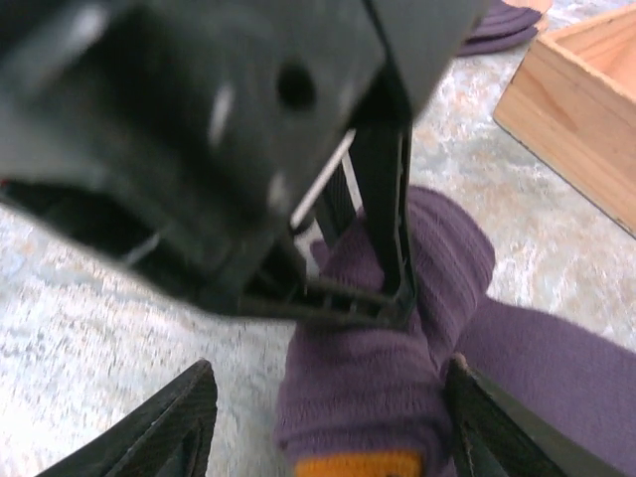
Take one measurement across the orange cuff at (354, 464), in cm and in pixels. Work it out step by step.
Physical span ≈ 2.9 cm
Endpoints: (297, 464), (422, 464)
Apparent span = 422 − 297 = 125 px
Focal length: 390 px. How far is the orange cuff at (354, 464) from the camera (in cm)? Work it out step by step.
Depth = focal length × physical span / apparent span = 390 × 2.9 / 125 = 9.0 cm
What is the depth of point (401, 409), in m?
0.087
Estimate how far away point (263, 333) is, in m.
0.142
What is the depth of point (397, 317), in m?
0.110
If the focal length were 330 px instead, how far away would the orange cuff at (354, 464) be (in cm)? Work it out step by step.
Depth = focal length × physical span / apparent span = 330 × 2.9 / 125 = 7.7 cm
